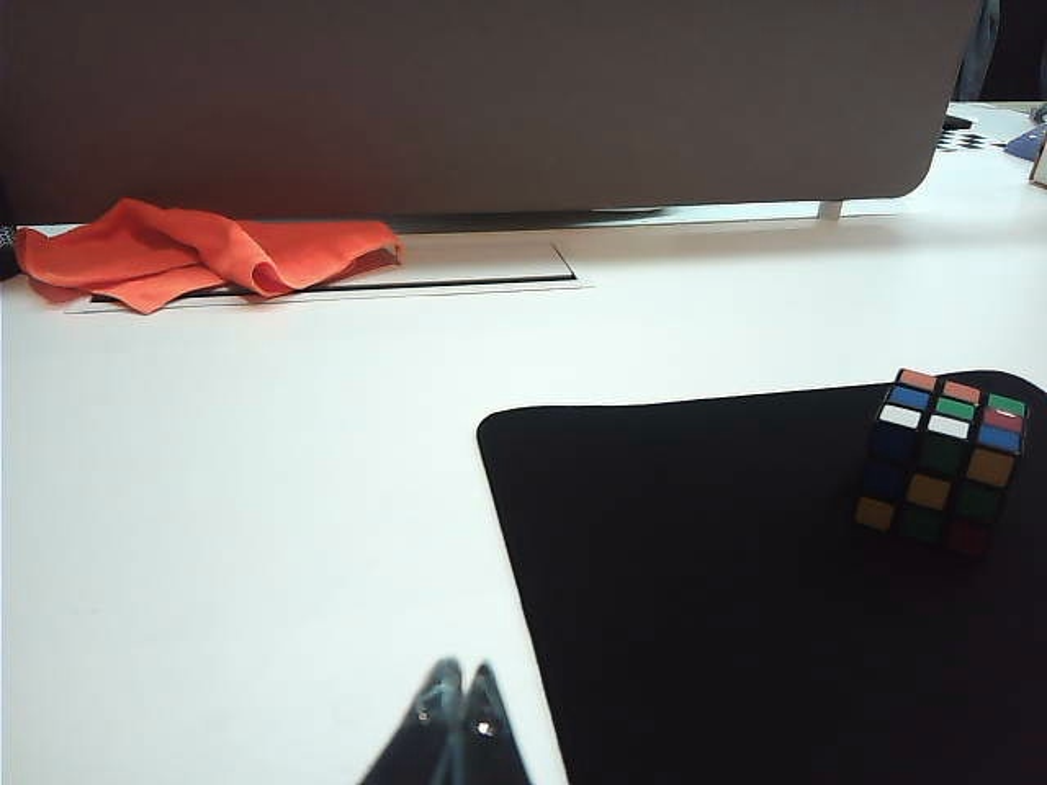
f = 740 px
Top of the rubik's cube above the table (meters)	0.063
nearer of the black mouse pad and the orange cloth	black mouse pad
